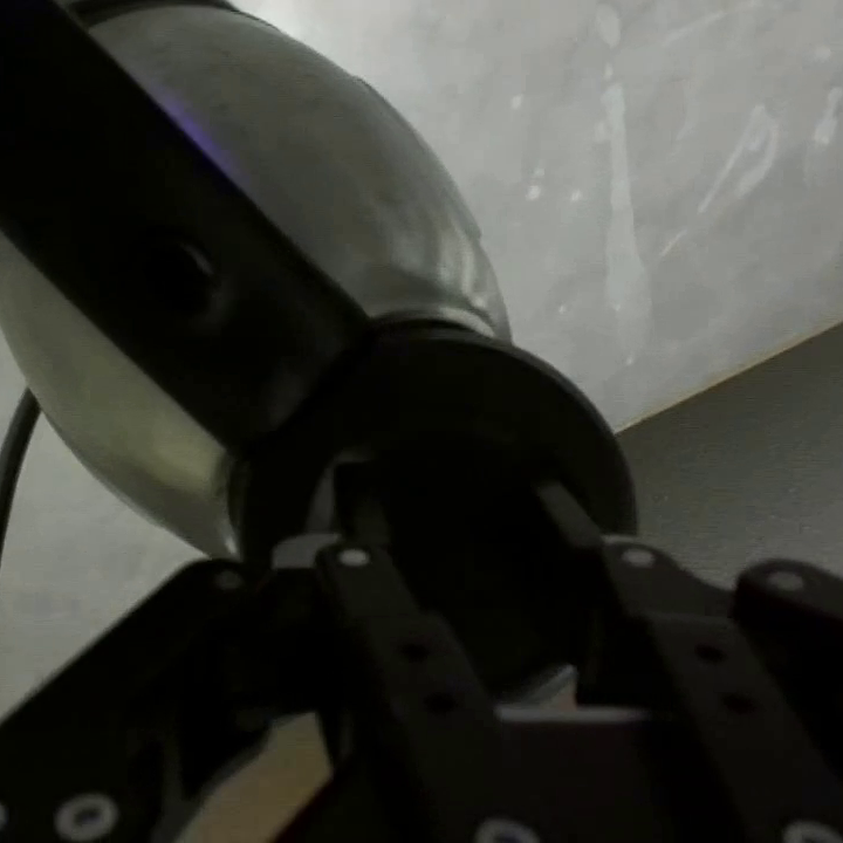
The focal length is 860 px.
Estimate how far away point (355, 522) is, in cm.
14.3
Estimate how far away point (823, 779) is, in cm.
7.6
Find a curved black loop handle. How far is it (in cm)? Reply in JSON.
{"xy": [111, 200], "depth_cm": 15.7}
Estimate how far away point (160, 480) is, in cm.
22.1
